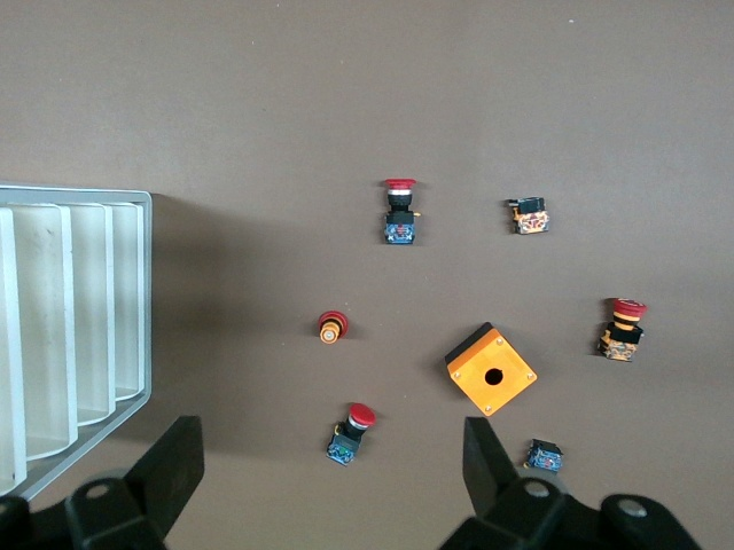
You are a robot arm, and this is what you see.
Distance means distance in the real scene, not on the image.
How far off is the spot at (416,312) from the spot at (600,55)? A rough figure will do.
37 centimetres.

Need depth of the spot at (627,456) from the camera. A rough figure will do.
60 centimetres.

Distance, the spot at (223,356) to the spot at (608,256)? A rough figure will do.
52 centimetres.

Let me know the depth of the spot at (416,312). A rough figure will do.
58 centimetres.

